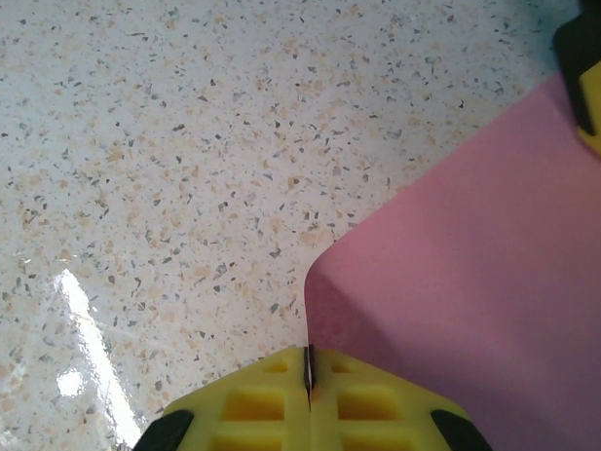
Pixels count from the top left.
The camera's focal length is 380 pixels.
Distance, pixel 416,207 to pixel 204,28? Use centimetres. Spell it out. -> eleven centimetres
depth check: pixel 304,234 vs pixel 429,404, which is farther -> pixel 304,234
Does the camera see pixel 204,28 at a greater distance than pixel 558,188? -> yes
